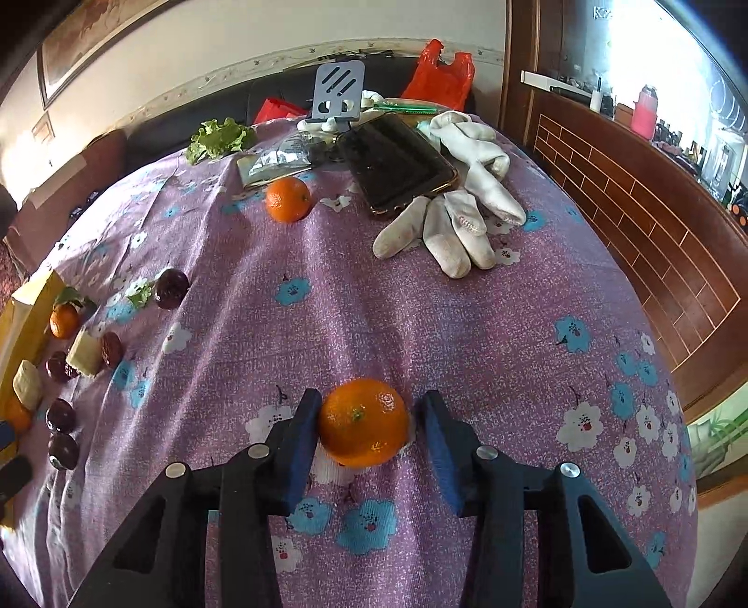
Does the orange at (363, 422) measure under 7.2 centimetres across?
Yes.
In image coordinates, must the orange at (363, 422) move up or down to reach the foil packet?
up
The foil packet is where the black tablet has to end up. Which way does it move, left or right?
left
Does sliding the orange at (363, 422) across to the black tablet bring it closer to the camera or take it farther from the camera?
farther
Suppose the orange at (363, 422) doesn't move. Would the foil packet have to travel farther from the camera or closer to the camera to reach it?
closer
